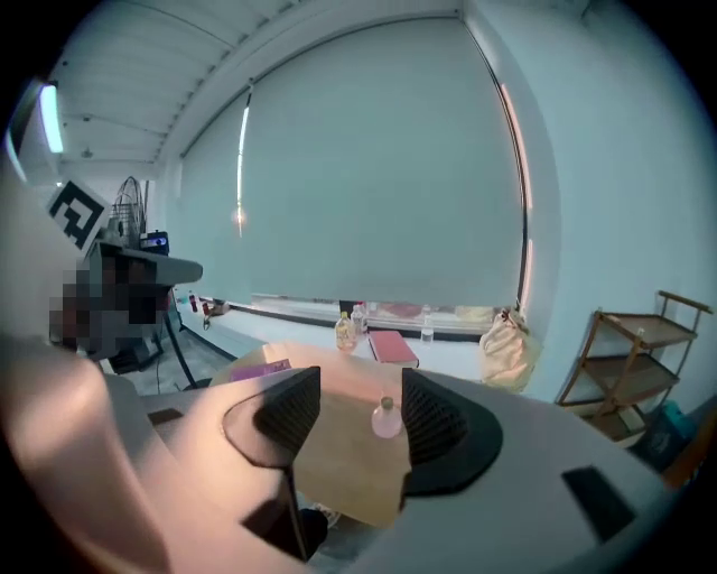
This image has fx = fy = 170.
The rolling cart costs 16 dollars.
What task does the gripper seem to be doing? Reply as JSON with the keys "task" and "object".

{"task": "reaching to pick something up", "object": "small round pinkish bottle-like item"}

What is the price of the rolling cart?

The rolling cart costs 16 dollars.

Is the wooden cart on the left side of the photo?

No, the wooden cart is on the right side.

Of pixel (251, 305) and the container @ (387, 418), which is a longer way from the camera?

pixel (251, 305)

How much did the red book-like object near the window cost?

Can't tell from the photo.

